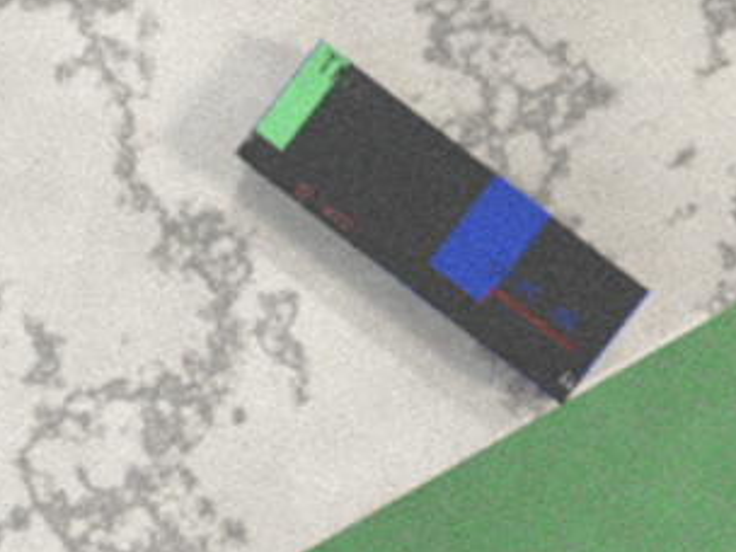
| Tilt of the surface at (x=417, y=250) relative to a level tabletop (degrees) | 0 |
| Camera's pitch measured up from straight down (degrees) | 7 |
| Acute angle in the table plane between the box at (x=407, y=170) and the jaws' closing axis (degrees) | 38 |
